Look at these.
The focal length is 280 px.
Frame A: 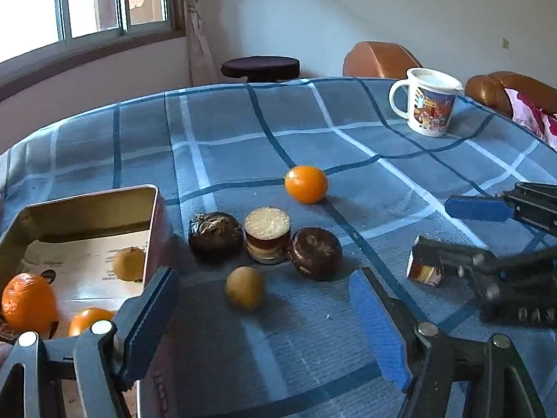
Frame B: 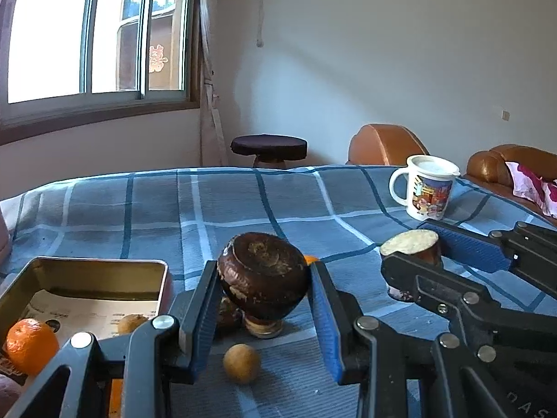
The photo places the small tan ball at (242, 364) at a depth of 16.1 cm.
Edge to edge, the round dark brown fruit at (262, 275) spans 3.6 cm.
